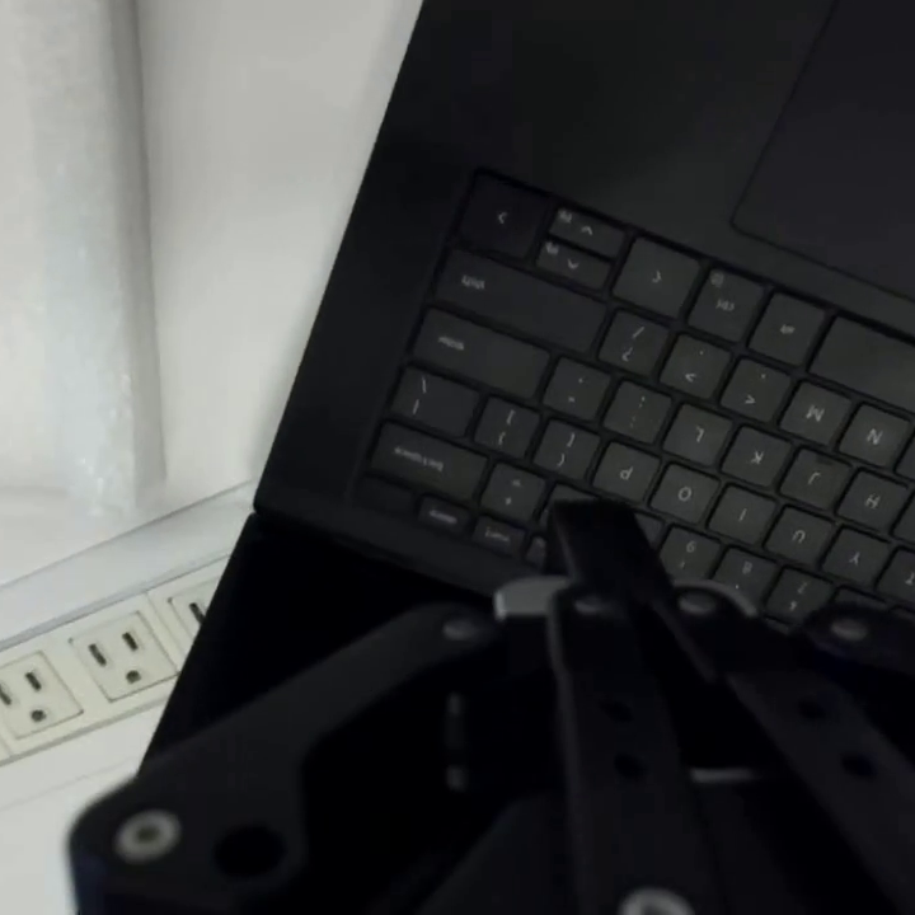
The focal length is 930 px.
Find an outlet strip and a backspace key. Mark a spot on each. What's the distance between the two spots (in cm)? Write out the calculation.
Outlet strip: pixel (18, 698), depth ≈ 32.0 cm
Backspace key: pixel (430, 459), depth ≈ 27.9 cm
Offset in the image plane ≈ 16.3 cm
Depth offset = 32.0 - 27.9 = 4.1 cm
Straight-line distance = √(offset in the image plane² + depth offset²) = √(16.3² + 4.1²) = 16.8 cm
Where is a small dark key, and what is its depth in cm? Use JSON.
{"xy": [384, 494], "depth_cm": 28.3}
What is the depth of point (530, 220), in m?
0.254
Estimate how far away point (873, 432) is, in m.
0.271
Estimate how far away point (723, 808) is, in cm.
9.1
